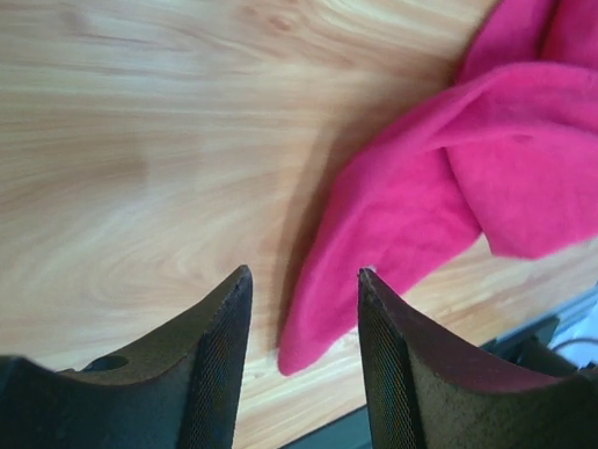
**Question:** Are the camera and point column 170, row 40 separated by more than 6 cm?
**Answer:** yep

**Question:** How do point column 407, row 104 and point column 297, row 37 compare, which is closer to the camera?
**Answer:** point column 297, row 37

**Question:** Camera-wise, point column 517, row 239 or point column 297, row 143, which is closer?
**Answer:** point column 297, row 143

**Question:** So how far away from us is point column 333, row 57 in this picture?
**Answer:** 19.5 cm

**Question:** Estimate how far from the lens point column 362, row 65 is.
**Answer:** 20.6 cm

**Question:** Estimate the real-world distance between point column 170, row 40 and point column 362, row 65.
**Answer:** 9.2 cm

